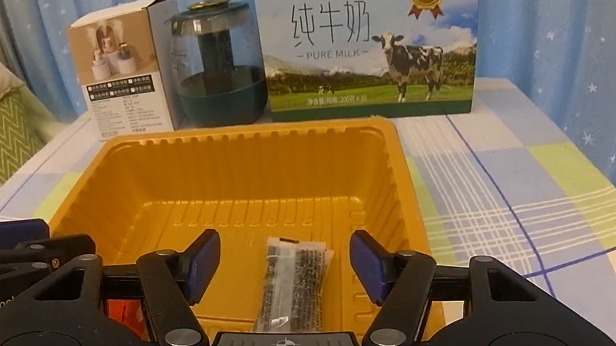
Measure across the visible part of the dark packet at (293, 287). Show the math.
Physical size ≈ 4.0 cm
Edge pixels: (263, 283), (322, 291)
Size in the image = √((322 − 263)² + (291 − 283)²) = 60 px
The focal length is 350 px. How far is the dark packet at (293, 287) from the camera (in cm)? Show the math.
Distance from the camera = focal length × physical size / size in the image = 350 × 4.0 / 60 = 23.3 cm
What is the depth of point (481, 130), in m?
0.388
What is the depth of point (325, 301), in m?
0.230
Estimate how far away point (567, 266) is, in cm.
20.4
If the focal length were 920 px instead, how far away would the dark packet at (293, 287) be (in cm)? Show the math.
Distance from the camera = focal length × physical size / size in the image = 920 × 4.0 / 60 = 61.3 cm
